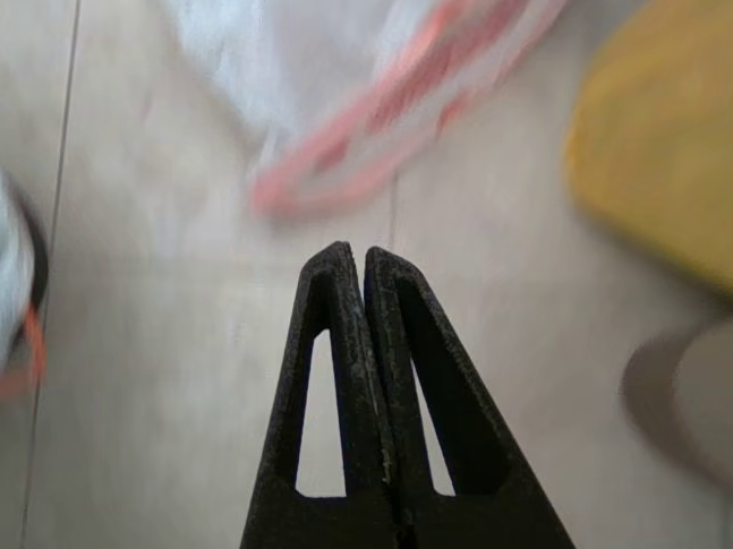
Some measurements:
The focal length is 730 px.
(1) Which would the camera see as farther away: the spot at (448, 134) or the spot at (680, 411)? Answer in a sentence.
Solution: It's the spot at (448, 134).
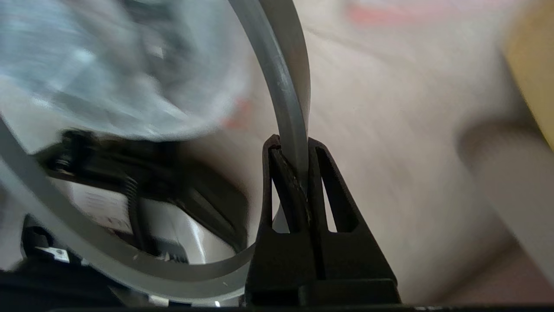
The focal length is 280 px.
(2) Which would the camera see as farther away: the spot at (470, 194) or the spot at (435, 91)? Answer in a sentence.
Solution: It's the spot at (470, 194).
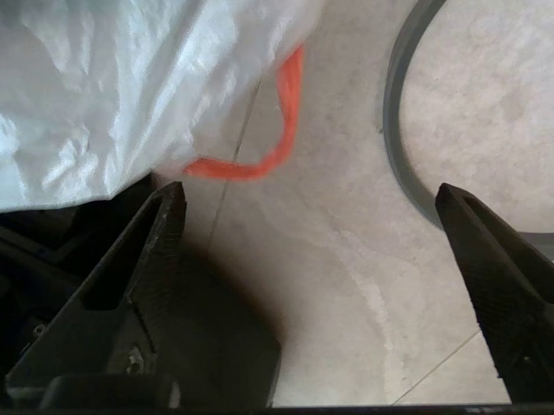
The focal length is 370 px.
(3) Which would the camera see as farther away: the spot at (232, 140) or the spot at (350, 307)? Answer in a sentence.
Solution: It's the spot at (350, 307).
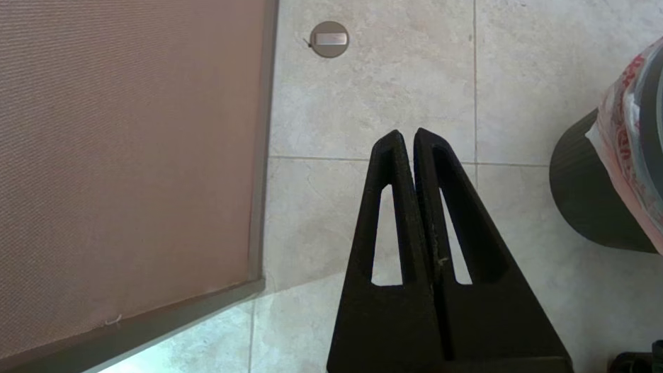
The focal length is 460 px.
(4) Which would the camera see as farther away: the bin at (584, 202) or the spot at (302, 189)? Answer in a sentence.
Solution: It's the spot at (302, 189).
